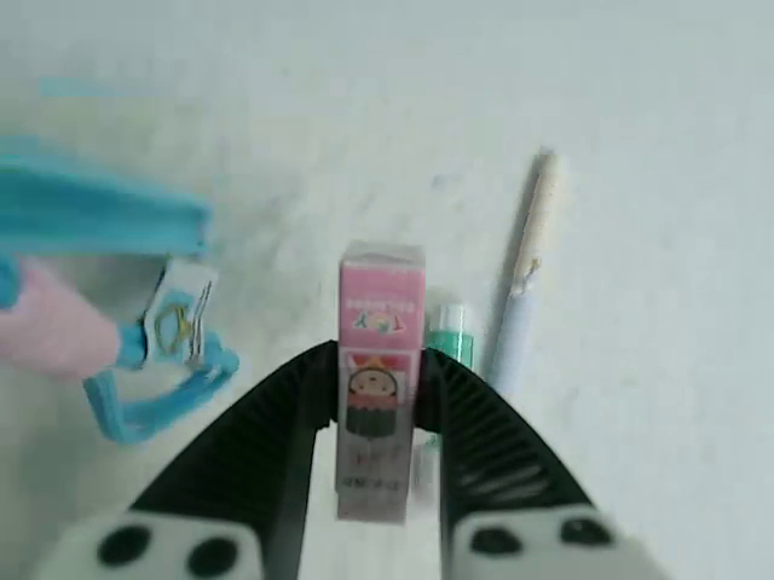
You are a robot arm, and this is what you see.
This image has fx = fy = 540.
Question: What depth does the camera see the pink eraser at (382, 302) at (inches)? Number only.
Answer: 4.8

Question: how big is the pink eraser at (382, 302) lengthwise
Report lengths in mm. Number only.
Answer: 69

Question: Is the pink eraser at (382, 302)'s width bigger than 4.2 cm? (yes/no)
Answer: no

